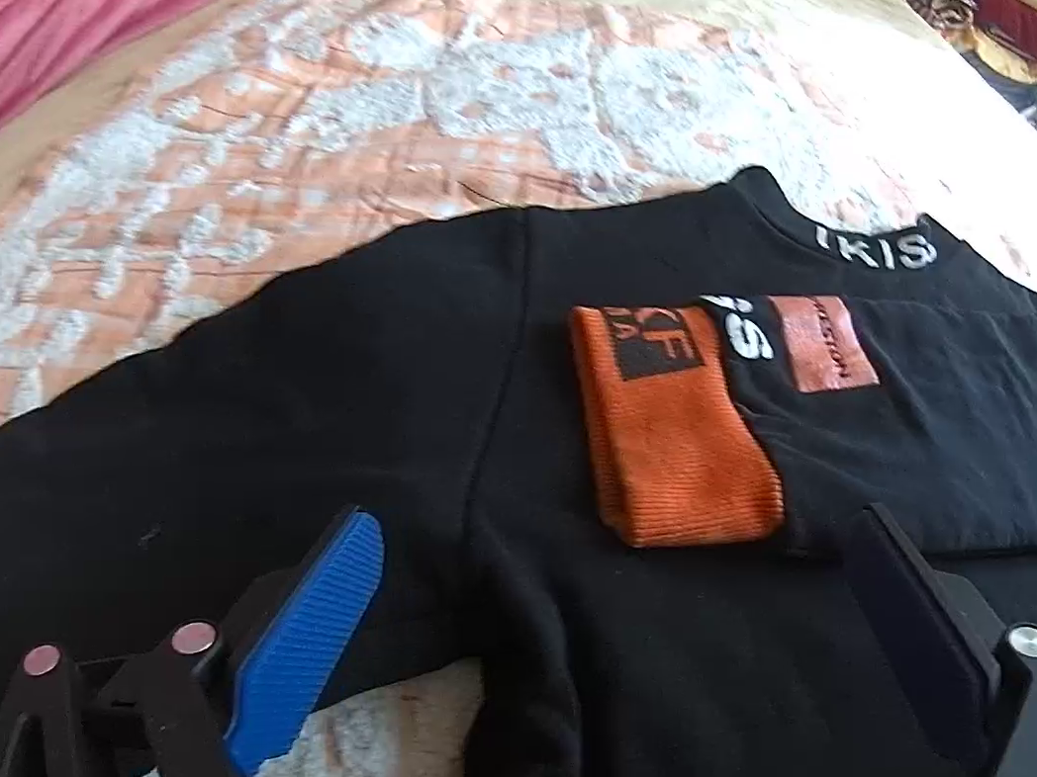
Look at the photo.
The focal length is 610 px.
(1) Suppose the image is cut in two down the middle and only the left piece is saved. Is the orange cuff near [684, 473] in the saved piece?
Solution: No.
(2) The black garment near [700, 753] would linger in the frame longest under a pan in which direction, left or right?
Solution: Right.
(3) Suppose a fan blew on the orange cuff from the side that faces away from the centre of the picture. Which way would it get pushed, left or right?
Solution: Left.
